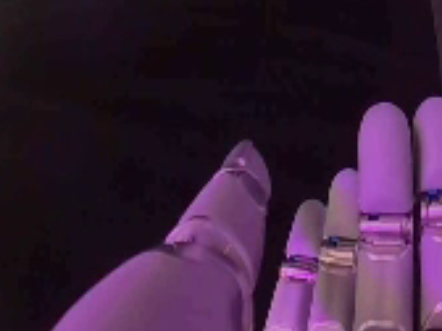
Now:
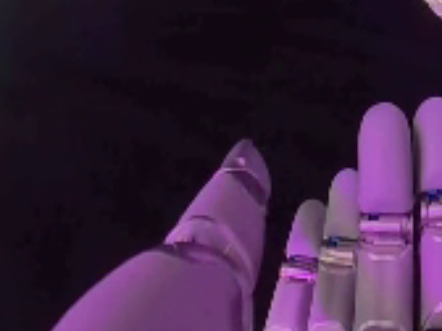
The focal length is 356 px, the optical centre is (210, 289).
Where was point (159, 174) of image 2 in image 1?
[146, 195]
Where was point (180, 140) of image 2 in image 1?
[167, 160]
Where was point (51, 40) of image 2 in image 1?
[37, 58]
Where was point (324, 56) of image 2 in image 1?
[312, 71]
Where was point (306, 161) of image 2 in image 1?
[294, 179]
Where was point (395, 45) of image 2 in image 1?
[384, 59]
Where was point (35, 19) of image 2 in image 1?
[22, 37]
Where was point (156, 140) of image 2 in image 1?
[143, 160]
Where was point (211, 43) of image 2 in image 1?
[198, 60]
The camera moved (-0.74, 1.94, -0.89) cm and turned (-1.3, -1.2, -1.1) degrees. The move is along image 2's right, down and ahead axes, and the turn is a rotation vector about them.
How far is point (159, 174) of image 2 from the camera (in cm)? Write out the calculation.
Match in image 1: (146, 195)
Lens distortion: too large to triangulate
Depth ≈ 76.1 cm
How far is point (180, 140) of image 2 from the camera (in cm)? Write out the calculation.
Match in image 1: (167, 160)
Lens distortion: too large to triangulate
Depth ≈ 76.7 cm
